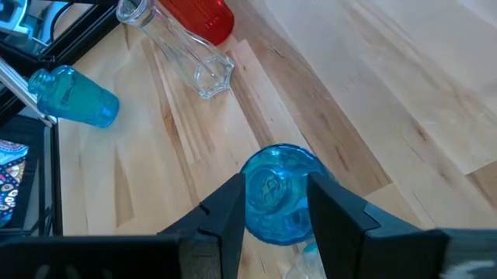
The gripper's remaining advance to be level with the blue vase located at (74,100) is 23.1 centimeters.
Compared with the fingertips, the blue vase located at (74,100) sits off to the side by 24.6 centimeters left.
